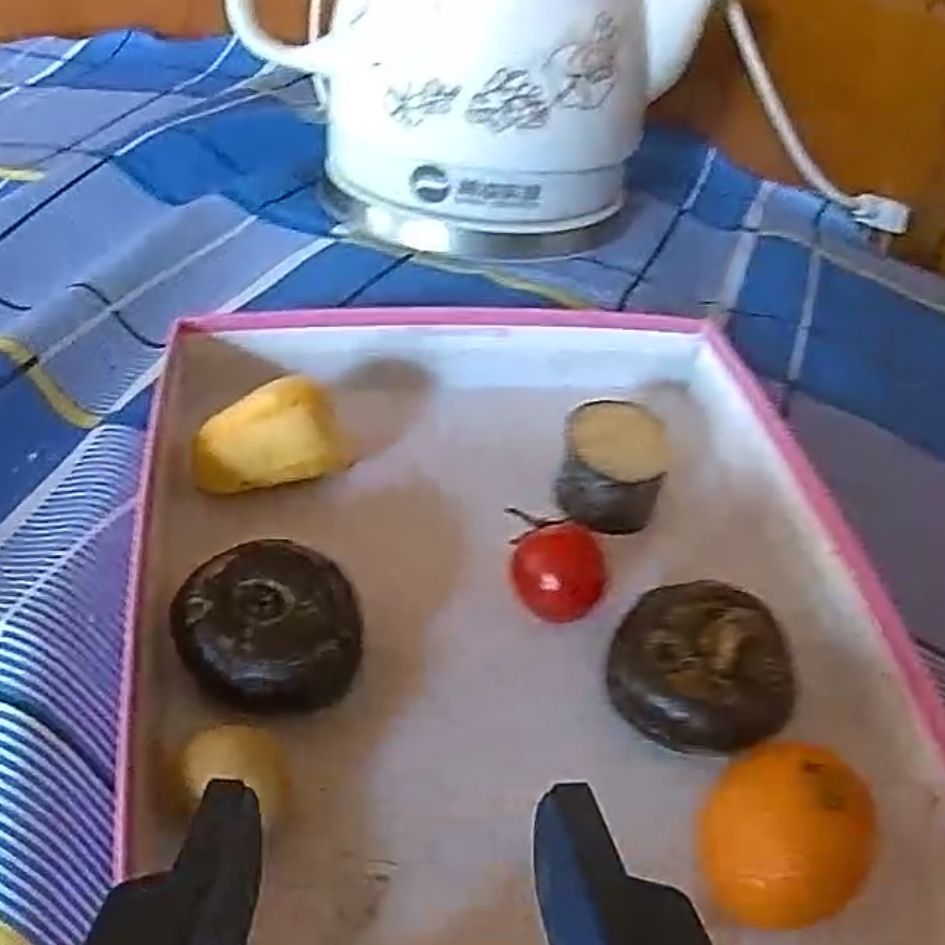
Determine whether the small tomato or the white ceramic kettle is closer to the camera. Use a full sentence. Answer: In this photo, of the small tomato and the white ceramic kettle, the one closer to the camera is the small tomato.
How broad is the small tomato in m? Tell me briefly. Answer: The estimated width of the small tomato is 0.026 metres.
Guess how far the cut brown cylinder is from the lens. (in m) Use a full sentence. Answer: The cut brown cylinder has a depth from the camera of 0.251 metres.
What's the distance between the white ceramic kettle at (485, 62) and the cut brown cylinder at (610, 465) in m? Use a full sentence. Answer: The segment joining the white ceramic kettle and the cut brown cylinder has a length of 0.189 metres.
